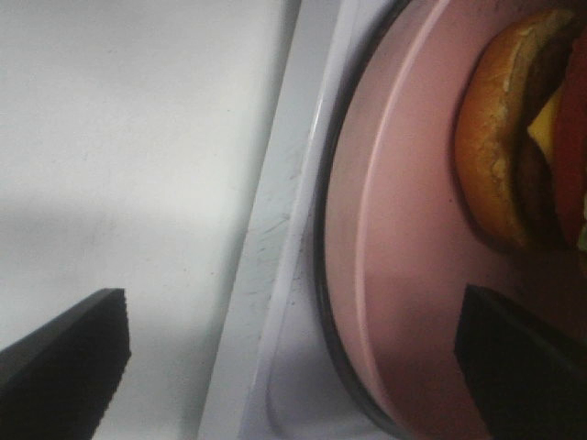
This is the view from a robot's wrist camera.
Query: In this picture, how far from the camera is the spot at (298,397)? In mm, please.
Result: Approximately 188 mm
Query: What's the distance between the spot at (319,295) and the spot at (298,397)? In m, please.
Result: Approximately 0.044 m
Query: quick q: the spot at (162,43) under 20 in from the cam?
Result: Yes
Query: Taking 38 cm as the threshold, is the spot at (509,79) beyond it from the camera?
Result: No
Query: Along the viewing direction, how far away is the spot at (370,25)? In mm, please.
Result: Approximately 179 mm
